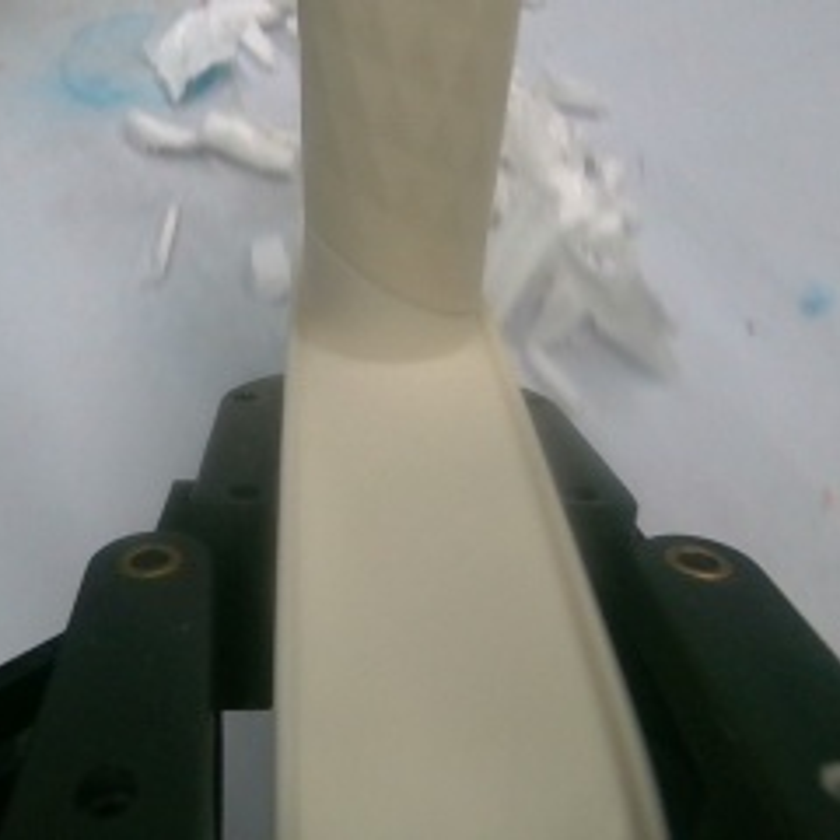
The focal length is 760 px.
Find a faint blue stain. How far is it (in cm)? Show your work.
Pixel: (106, 78)
Endpoints: (59, 65), (146, 58)
Span in pixels = sqrt((146 - 59)**2 + (65 - 58)**2) = 87 px
Real span ~ 2.7 cm
Distance = focal length * real span / span in pixels = 760 * 2.7 / 87 = 23.6 cm
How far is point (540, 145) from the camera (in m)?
0.226
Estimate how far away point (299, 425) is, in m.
0.092
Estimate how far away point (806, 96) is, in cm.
24.8
